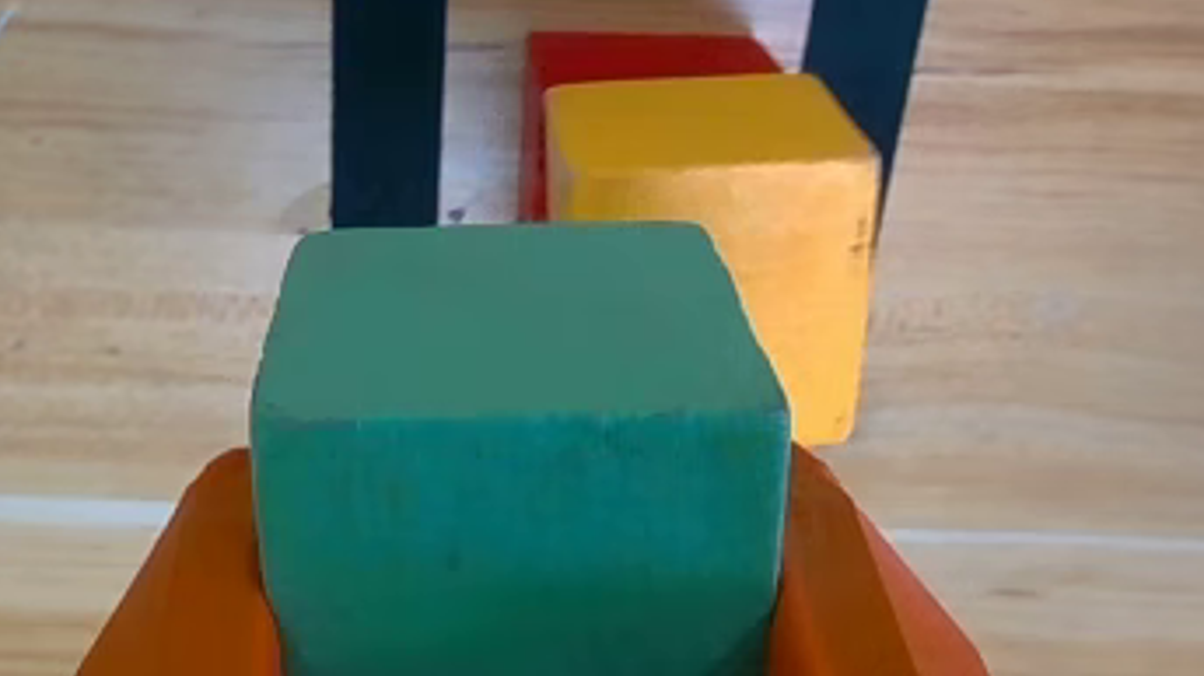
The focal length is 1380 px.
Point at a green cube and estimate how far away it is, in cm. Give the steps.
Location: (526, 436)
Opposite edges: (260, 521), (782, 521)
Apparent span = 782 - 260 = 522 px
Actual span ≈ 4.1 cm
Depth = focal length · actual span / apparent span = 1380 · 4.1 / 522 = 10.8 cm
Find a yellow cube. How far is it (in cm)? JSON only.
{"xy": [757, 159], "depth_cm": 16.7}
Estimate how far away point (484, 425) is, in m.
0.104
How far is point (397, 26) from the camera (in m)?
0.237
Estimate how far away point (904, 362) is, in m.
0.268
